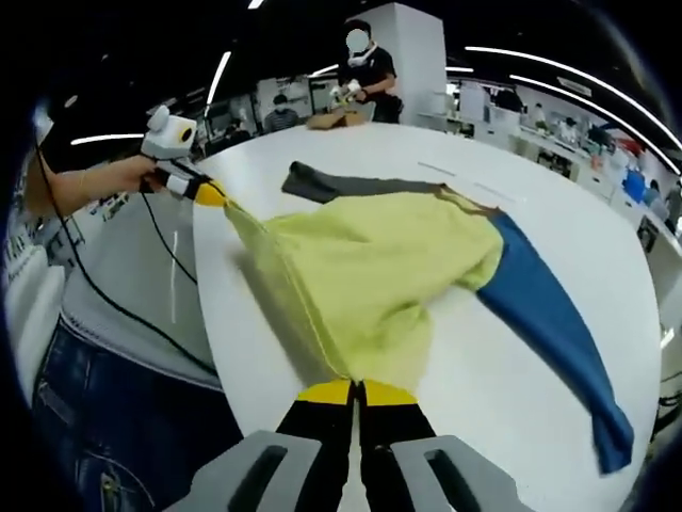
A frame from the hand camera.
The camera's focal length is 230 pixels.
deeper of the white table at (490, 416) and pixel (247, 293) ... Pixel (247, 293).
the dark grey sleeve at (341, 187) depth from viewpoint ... 0.431 m.
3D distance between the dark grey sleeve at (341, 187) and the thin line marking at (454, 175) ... 0.278 m.
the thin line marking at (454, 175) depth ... 0.469 m.
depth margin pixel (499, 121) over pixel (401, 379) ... 1.359 m.
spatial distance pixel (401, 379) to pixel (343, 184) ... 0.395 m.
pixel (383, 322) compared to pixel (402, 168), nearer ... Pixel (383, 322).
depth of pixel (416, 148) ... 0.663 m.
